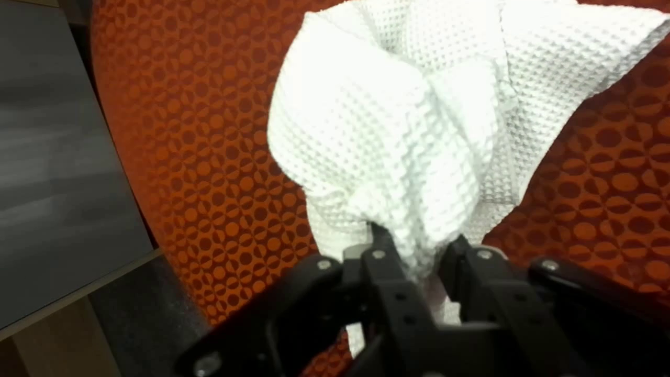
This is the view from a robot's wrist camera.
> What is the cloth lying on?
An orange-red patterned surface
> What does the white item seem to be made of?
Textured woven fabric
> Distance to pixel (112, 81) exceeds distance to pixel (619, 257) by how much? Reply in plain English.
Compared with pixel (619, 257), pixel (112, 81) is farther from the lens by 3.8 inches.
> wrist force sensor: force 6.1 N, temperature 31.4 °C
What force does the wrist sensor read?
6.1 N
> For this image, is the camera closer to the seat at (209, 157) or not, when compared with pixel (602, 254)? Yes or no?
No.
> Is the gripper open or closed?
The gripper is closed on the white cloth.
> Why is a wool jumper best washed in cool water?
Hot water can shrink it
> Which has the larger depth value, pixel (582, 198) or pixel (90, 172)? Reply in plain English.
Measured from the camera, the farther of pixel (582, 198) and pixel (90, 172) is pixel (90, 172).
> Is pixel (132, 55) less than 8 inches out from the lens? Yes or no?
No.
